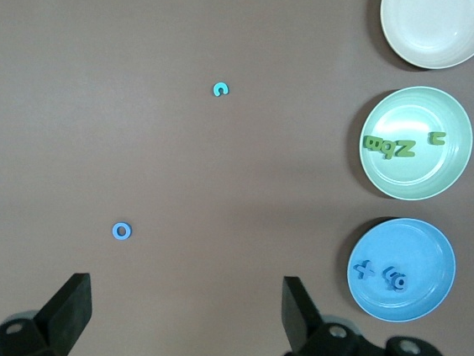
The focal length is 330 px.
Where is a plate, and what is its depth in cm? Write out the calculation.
Pixel: (409, 253)
Opposite edges: (348, 270), (455, 270)
Apparent size = 455 - 348 = 107 px
Real size ≈ 19.6 cm
Depth = focal length × real size / apparent size = 330 × 19.6 / 107 = 60.4 cm
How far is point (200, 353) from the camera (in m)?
0.629
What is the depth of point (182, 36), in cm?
56.3
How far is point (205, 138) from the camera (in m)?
0.583
